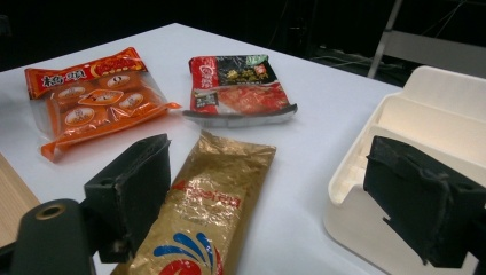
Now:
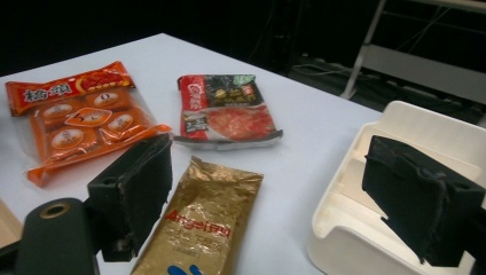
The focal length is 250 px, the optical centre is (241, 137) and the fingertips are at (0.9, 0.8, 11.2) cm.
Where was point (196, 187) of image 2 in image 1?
[205, 159]
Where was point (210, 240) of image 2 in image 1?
[218, 209]
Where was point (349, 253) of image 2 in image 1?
[368, 217]
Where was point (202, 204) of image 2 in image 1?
[211, 175]
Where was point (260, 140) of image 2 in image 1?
[273, 114]
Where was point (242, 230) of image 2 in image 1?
[253, 201]
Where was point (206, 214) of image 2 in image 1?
[215, 185]
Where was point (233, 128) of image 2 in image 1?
[244, 103]
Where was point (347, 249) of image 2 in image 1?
[367, 211]
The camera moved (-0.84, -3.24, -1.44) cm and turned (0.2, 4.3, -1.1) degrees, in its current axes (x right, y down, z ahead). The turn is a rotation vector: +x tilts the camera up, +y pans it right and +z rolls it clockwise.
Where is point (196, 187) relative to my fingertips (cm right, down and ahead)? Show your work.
Match in image 1: (205, 159)
Lens distortion: small
Without the rotation = (205, 159) rotated by (-0.2, -4.3, 1.1) degrees = (185, 159)
Disparity in y = 159 − 187 = -28 px
Pixels from centre = 159 − 137 = 22 px
Depth = (focal length × move down − pixels from centre × move ahead) ÷ disparity = (250 × (-3.24) − 22 × (-1.44)) ÷ (-28) = (-810 − (-31.68)) ÷ (-28) = -778.32 ÷ (-28) = 27.8 cm
Right of the camera = (x − centre x) × depth ÷ focal length = (196 − 241) × 27.8 ÷ 250 = -5.0 cm
Down from the camera = (y − centre y) × depth ÷ focal length = (187 − 137) × 27.8 ÷ 250 = 5.6 cm
From the fingertips = (right, down, depth) − fingertips = (-5.0, 5.6, 27.8) − (0.9, 0.8, 11.2) = (-5.9, 4.8, 16.6) cm
Would closing now pinch that exact spot? no
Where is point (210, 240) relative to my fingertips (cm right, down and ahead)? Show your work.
Match in image 1: (218, 209)
Lens distortion: small
Without the rotation = (218, 209) rotated by (-0.2, -4.3, 1.1) degrees = (197, 210)
Disparity in y = 210 − 240 = -30 px
Pixels from centre = 210 − 137 = 73 px
Depth = (focal length × move down − pixels from centre × move ahead) ÷ disparity = (250 × (-3.24) − 73 × (-1.44)) ÷ (-30) = (-810 − (-105.12)) ÷ (-30) = -704.88 ÷ (-30) = 23.5 cm
Right of the camera = (x − centre x) × depth ÷ focal length = (210 − 241) × 23.5 ÷ 250 = -2.9 cm
Down from the camera = (y − centre y) × depth ÷ focal length = (240 − 137) × 23.5 ÷ 250 = 9.7 cm
From the fingertips = (right, down, depth) − fingertips = (-2.9, 9.7, 23.5) − (0.9, 0.8, 11.2) = (-3.8, 8.9, 12.3) cm
Would closing now pinch that exact spot? no
